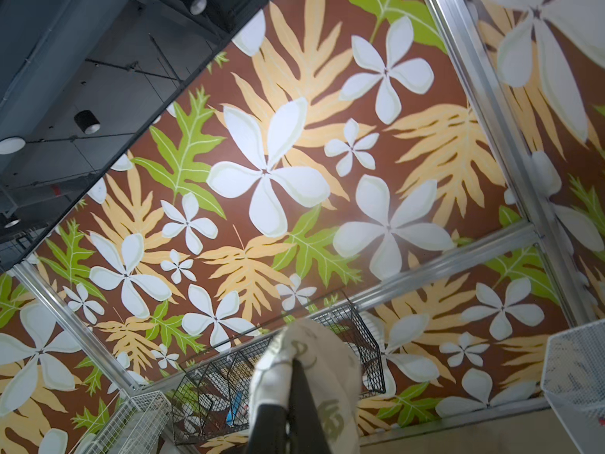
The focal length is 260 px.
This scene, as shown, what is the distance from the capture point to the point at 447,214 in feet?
1.721

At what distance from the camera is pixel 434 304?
0.598 meters

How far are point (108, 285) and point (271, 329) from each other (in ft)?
1.607

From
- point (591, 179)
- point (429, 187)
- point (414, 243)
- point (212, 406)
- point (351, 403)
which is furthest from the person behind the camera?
point (212, 406)

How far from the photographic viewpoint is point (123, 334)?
2.603ft

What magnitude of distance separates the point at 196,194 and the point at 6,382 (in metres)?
0.696

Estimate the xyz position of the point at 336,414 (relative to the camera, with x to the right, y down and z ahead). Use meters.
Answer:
(0.011, 0.059, 0.090)

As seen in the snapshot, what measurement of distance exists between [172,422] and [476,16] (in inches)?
50.94

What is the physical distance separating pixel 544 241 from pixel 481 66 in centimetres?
30.2

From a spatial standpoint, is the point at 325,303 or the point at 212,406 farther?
the point at 212,406

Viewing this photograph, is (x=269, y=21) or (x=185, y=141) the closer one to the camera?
(x=269, y=21)

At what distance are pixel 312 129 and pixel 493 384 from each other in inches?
27.08

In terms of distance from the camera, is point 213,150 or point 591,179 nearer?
point 591,179

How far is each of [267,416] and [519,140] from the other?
21.03 inches

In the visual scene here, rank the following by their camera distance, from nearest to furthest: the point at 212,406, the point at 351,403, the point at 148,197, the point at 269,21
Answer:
the point at 351,403, the point at 269,21, the point at 148,197, the point at 212,406

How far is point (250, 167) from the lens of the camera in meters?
0.536

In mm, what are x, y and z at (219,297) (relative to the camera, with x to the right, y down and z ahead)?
(-223, 173, 678)

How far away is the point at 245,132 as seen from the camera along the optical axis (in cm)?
51.3

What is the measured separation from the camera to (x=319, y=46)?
45.0 centimetres

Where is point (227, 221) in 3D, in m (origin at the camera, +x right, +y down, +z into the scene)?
(-0.175, -0.011, 0.589)

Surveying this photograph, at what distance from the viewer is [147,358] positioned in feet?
2.684

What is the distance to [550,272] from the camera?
0.535 m

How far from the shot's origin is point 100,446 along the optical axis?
0.724 metres
